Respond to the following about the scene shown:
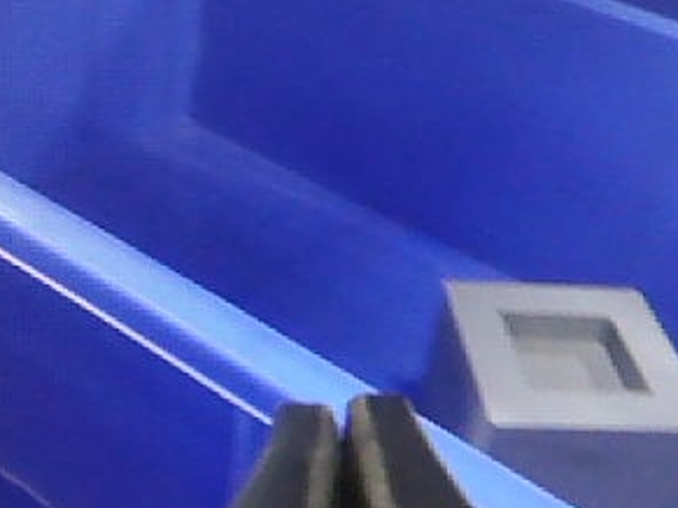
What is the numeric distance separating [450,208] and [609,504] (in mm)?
246

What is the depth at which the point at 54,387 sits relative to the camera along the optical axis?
390 mm

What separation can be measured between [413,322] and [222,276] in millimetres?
106

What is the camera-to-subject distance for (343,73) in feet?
2.22

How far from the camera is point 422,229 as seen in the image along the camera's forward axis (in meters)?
0.68

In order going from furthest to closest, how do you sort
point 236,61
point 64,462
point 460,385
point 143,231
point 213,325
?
point 236,61 > point 143,231 > point 460,385 > point 64,462 > point 213,325

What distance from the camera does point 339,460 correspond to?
0.347 ft

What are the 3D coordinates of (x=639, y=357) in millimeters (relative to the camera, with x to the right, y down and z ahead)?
(122, 42, 472)

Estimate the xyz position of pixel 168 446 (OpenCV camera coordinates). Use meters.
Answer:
(-0.052, 0.058, 0.355)

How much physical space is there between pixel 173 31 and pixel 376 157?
0.499 ft

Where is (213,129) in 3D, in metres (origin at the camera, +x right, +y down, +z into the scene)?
(-0.083, -0.083, 0.758)

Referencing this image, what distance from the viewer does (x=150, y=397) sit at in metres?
0.35

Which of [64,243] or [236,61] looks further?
[236,61]

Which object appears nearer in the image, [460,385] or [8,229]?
[8,229]

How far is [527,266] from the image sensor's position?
0.65 metres

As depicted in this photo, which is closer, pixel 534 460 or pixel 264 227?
pixel 534 460

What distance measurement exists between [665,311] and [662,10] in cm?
21.7

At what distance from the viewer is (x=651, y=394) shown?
17.93 inches

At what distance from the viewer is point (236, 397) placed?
311 mm

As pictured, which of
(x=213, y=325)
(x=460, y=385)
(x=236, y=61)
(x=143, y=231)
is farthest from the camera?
(x=236, y=61)

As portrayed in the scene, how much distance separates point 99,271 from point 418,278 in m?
0.33

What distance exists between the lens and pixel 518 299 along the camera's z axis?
48.9 centimetres

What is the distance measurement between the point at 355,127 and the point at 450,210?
0.256 ft
